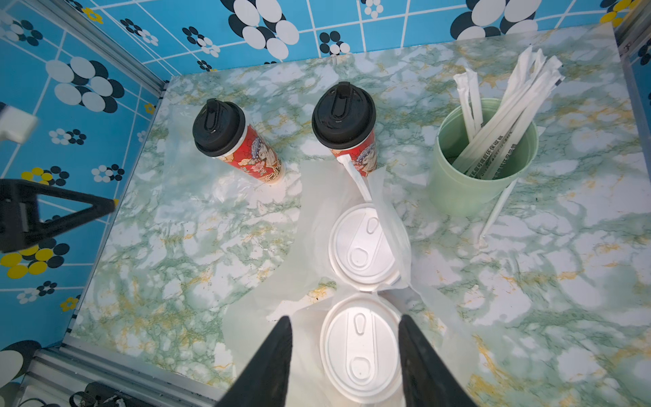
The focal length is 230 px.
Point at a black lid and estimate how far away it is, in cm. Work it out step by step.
Position in the image: (344, 111)
Edge pixels: (319, 101), (368, 134)
Size in pixels = sqrt((368 - 319)^2 + (134 - 101)^2) = 59 px
True size: about 8.0 cm
Depth = focal length * true size / size in pixels = 230 * 8.0 / 59 = 31.2 cm
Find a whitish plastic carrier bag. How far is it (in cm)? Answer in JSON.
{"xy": [242, 334], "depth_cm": 41.8}
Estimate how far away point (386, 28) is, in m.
0.499
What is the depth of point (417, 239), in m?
0.398
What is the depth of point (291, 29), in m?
0.525
